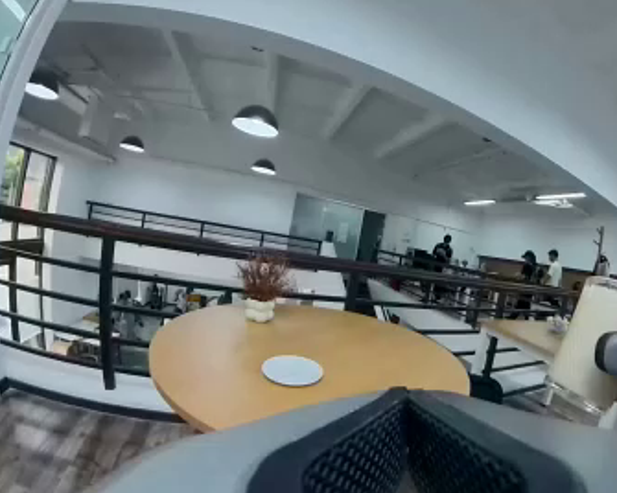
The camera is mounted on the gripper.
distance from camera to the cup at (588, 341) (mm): 107
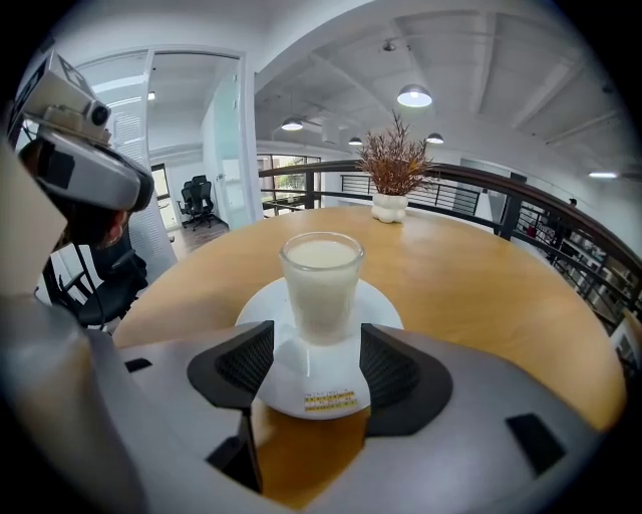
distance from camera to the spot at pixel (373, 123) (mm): 4328
